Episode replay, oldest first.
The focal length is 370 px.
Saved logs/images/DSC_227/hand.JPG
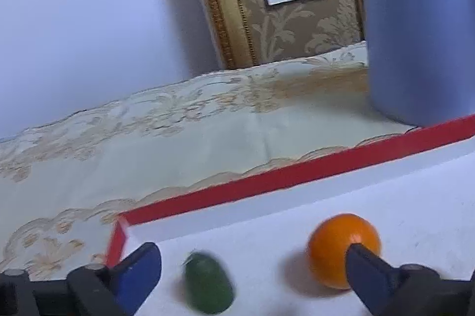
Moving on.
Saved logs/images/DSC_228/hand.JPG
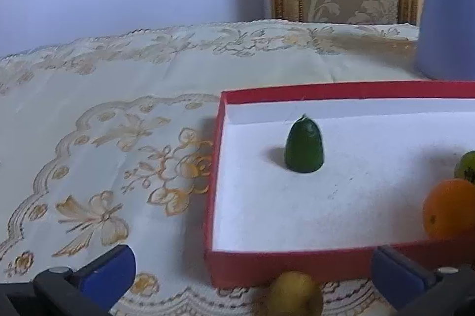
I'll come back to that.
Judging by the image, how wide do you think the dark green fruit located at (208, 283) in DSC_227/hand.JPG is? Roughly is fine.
3 cm
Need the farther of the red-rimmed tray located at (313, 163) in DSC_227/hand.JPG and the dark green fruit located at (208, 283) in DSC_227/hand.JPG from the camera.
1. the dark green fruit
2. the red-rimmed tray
2
